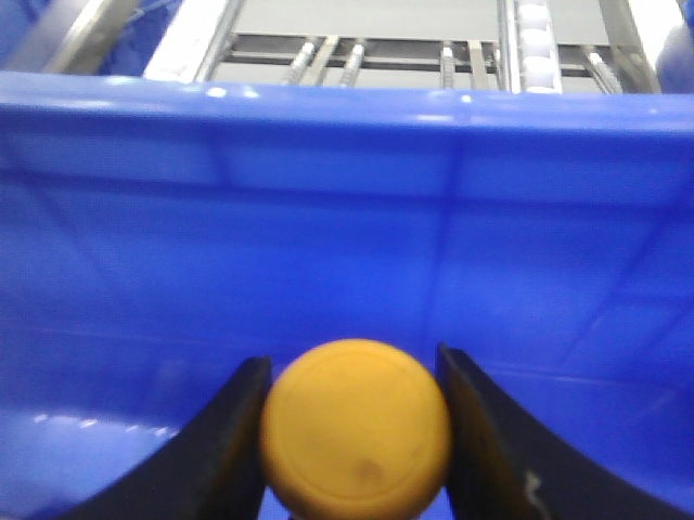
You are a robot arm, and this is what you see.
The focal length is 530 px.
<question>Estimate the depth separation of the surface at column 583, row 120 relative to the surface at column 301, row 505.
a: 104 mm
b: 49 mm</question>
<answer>b</answer>
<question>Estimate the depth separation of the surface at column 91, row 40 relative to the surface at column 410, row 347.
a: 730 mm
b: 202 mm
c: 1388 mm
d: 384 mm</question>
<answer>b</answer>
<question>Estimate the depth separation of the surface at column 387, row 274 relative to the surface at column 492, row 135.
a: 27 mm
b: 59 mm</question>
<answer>b</answer>
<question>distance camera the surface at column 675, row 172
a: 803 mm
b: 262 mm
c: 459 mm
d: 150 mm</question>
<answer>d</answer>
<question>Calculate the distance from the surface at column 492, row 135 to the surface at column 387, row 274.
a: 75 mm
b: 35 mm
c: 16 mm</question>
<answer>a</answer>
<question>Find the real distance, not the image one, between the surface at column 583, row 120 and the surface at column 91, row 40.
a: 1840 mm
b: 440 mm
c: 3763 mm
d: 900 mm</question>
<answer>b</answer>
